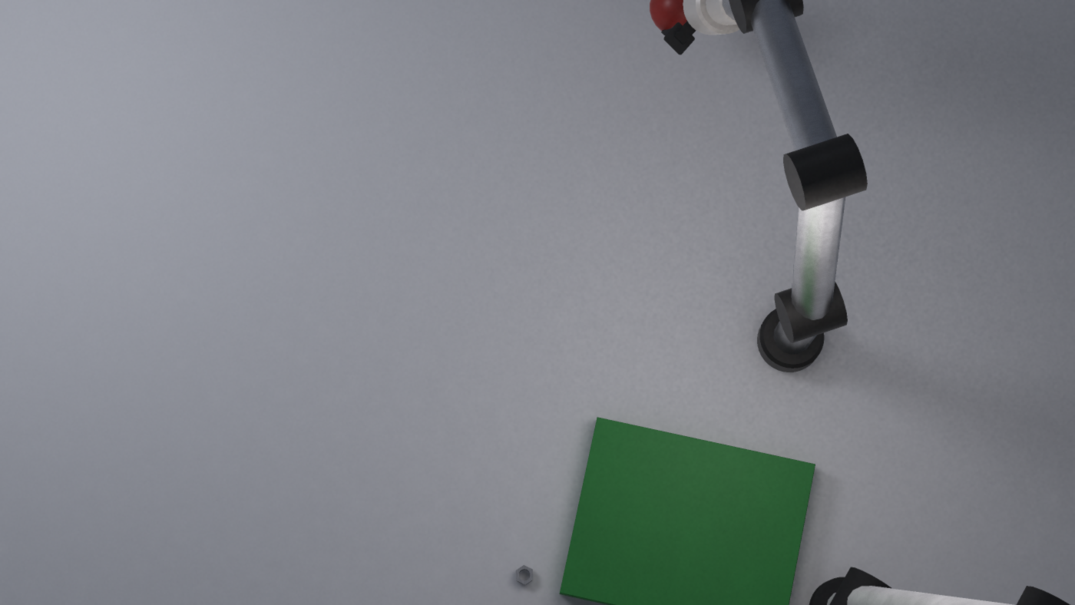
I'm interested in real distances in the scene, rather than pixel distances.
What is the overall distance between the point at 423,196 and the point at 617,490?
415mm

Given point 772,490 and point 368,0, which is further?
point 368,0

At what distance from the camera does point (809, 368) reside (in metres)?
2.22

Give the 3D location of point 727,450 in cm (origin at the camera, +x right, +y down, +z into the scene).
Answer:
(21.4, 16.7, 217.2)

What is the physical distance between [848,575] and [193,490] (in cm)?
73.9

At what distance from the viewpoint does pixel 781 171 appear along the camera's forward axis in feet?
7.43

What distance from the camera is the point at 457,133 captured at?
89.52 inches

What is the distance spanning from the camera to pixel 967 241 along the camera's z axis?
2247 millimetres

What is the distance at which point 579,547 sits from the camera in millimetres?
2150

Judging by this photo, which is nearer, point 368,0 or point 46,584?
point 46,584

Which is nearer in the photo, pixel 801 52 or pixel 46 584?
pixel 801 52

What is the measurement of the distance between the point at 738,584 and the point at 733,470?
128 millimetres

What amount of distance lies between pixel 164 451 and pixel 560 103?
613mm

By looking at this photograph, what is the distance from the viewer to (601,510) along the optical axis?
84.97 inches

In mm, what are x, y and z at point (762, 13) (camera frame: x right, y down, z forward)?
(220, -284, 1892)

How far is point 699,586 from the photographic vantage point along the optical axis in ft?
7.02

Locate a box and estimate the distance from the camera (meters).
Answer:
(685,521), 2.156 meters

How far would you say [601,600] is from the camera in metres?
2.14
